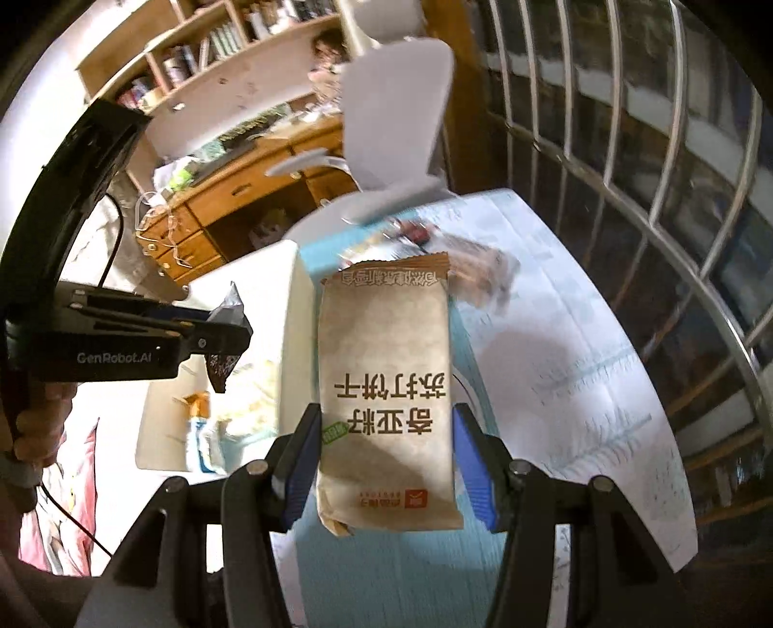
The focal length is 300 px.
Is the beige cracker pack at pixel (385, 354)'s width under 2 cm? nope
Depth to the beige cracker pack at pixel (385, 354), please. 0.123 m
